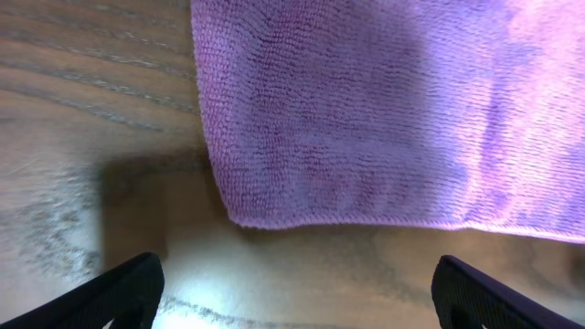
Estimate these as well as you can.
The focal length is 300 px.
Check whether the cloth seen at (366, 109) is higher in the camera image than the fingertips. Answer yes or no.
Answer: Yes
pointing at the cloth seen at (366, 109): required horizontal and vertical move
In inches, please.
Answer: right by 1.1 / up by 1.6
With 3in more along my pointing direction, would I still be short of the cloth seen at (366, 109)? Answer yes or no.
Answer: No
